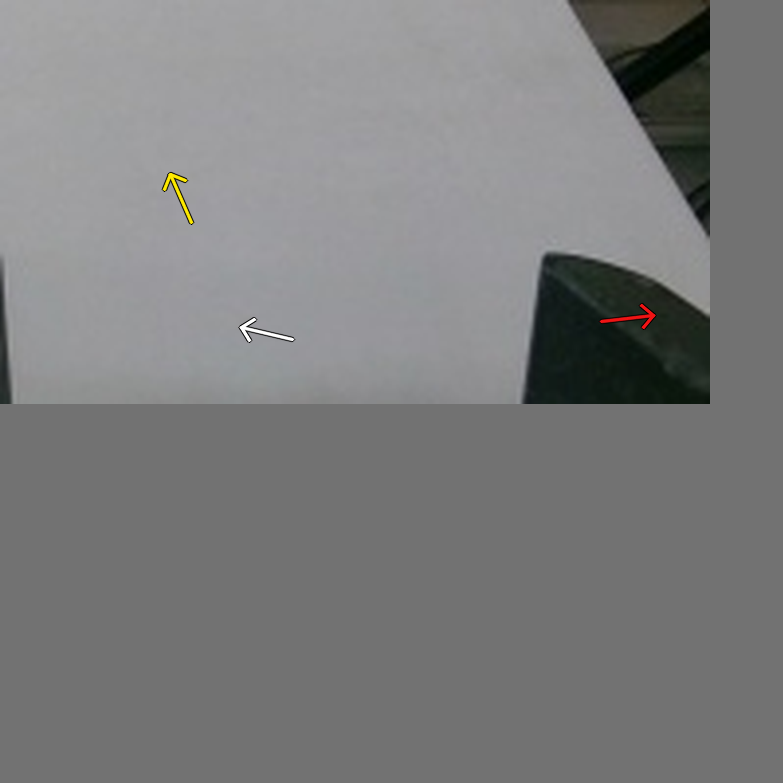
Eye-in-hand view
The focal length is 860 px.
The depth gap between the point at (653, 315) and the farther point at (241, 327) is 3.3 inches.
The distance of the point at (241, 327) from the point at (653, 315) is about 3.9 inches.
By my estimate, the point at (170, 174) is 8.3 inches from the camera.
